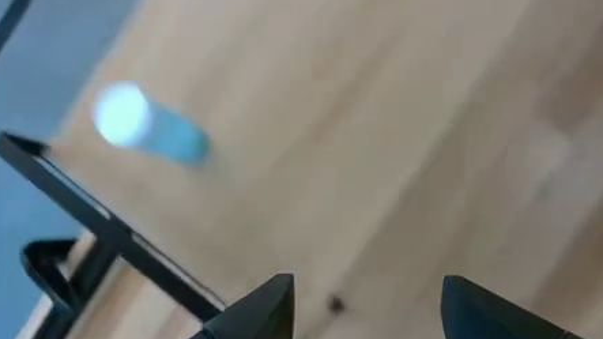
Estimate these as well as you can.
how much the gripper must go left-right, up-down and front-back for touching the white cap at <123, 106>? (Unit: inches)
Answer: left by 4.0, then up by 1.4, then forward by 3.8
